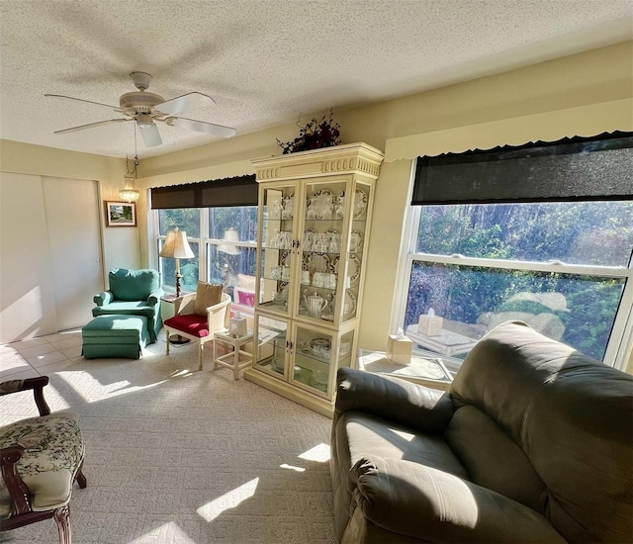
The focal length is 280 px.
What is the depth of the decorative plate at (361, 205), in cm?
220.9
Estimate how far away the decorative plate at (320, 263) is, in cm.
241.4
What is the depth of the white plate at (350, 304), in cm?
234.8
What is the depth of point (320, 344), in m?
2.38
